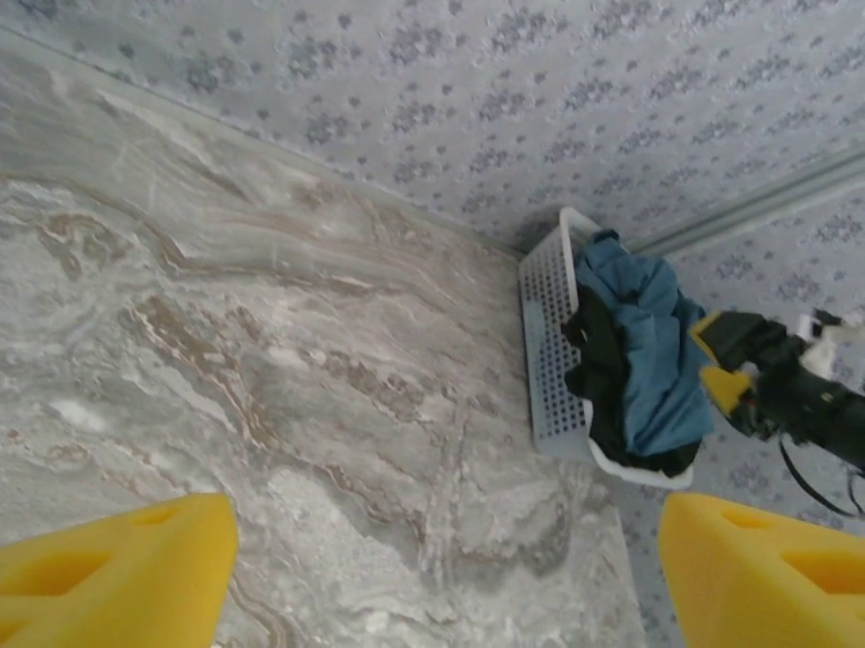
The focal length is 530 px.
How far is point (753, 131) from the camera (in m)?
0.609
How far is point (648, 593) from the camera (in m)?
0.723
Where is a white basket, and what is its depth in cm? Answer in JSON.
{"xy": [548, 273], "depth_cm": 68.6}
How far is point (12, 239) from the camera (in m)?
0.331
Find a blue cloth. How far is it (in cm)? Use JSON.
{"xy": [668, 412], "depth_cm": 60.3}
